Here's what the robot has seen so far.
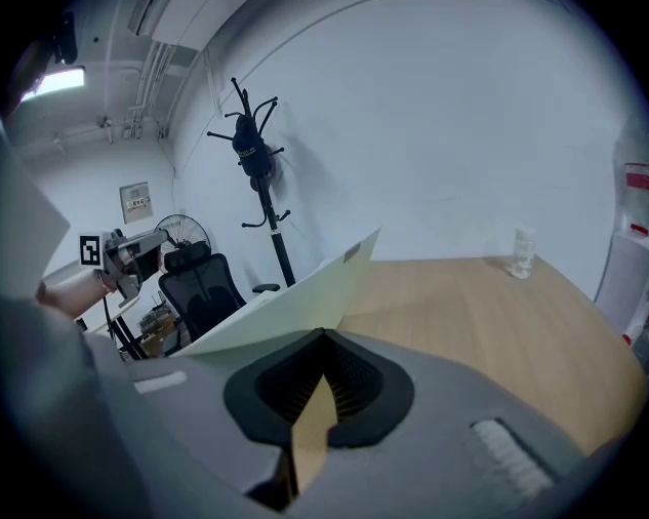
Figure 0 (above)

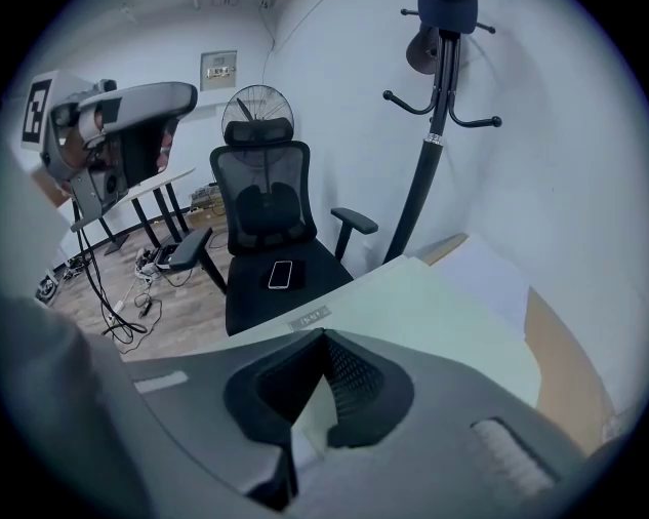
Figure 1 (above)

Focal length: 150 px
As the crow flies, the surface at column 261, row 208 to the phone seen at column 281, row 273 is 34.3 cm.
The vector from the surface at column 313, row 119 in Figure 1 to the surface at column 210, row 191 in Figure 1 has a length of 166.1 cm.
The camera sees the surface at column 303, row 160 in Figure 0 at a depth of 67.8 cm.
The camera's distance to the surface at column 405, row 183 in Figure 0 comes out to 50.9 cm.
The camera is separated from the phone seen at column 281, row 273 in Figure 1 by 63.7 cm.
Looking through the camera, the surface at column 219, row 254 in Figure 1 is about 130.8 cm away.
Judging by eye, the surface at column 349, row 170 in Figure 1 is 78.1 cm from the camera.
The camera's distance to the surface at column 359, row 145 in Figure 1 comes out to 65.0 cm.
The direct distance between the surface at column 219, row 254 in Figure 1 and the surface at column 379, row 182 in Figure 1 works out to 144.5 cm.
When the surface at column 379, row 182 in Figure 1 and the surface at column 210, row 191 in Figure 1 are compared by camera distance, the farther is the surface at column 210, row 191 in Figure 1.
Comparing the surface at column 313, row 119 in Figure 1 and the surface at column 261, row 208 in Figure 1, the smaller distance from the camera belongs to the surface at column 261, row 208 in Figure 1.
